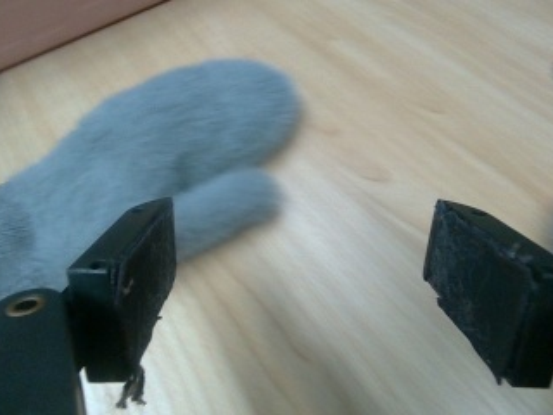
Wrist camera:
Input: For this image, determine the depth of pixel (x=247, y=343). I need it in mm. Answer in a sentence.
Output: I'd estimate 165 mm.
Input: What distance is pixel (x=12, y=310) from the camera at (mm)? Answer in a sentence.
Output: Its depth is about 62 mm.
Input: What's the distance between pixel (x=12, y=310) and pixel (x=137, y=61) (mm)? Tell me briefly.
Output: Roughly 254 mm in a straight line.
Input: Tell me the distance from the viewpoint to pixel (x=137, y=61). I need it in mm. Answer in a sentence.
Output: I'd say 274 mm.
Input: ok so pixel (x=35, y=95) and pixel (x=472, y=163), which one is further away from the camera in this shot
Answer in a sentence.
Output: Pixel (x=35, y=95) is farther.
